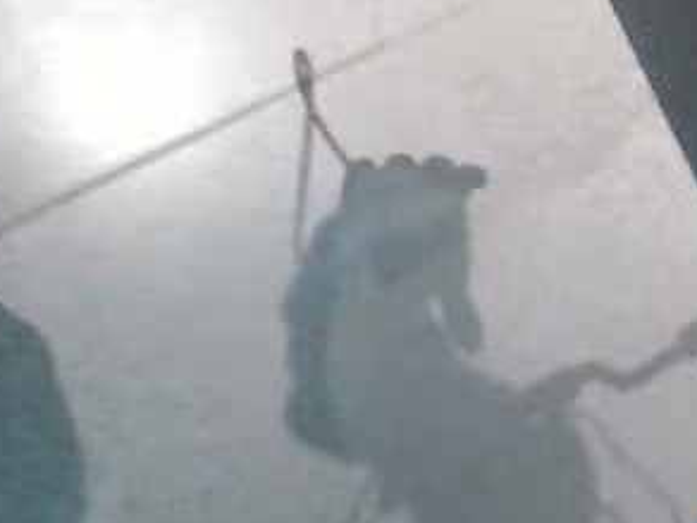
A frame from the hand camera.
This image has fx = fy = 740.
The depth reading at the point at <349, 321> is 511 mm.
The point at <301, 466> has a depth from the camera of 503 mm.
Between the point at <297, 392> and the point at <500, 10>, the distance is 304 mm.
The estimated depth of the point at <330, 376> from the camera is 508 mm.
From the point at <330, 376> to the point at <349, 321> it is 37 mm.
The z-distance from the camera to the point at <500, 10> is 525 mm.
